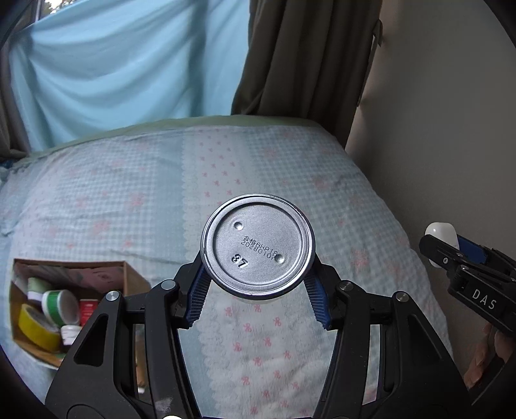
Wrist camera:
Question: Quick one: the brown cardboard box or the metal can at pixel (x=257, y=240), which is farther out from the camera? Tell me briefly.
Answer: The brown cardboard box is farther.

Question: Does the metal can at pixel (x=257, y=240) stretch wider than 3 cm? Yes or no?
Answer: yes

